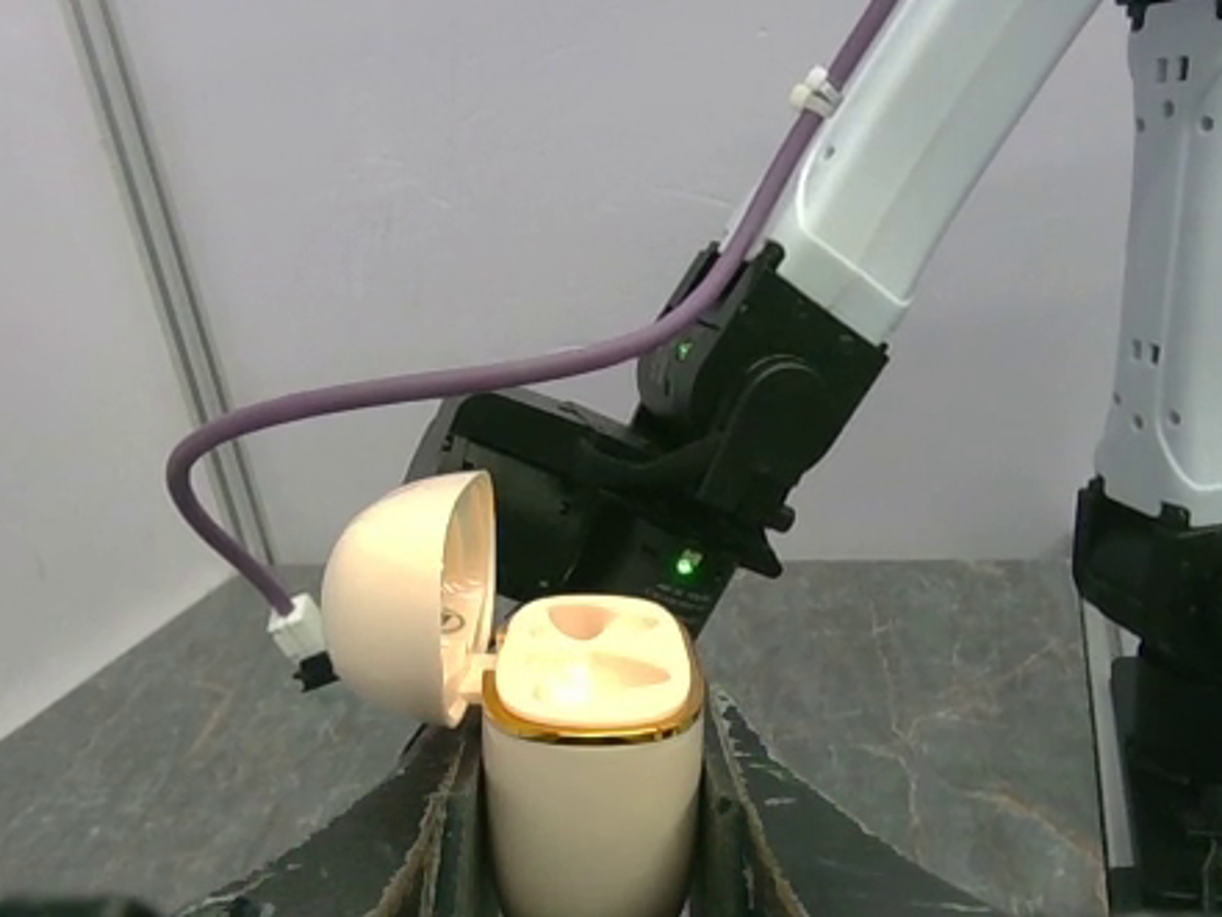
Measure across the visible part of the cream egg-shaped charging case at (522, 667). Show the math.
Real size ≈ 5.4 cm
Edges: (400, 490), (684, 903)
Size in pixels = sqrt((684 - 400)^2 + (903 - 490)^2) = 501 px
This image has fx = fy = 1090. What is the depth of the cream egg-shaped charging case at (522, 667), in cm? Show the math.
Depth = focal length * real size / size in pixels = 1090 * 5.4 / 501 = 11.7 cm
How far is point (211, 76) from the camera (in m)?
0.851
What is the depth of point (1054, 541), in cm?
79.6
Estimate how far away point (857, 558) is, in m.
0.847
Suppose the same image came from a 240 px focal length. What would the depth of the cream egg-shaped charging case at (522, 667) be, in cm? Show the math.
Depth = focal length * real size / size in pixels = 240 * 5.4 / 501 = 2.6 cm
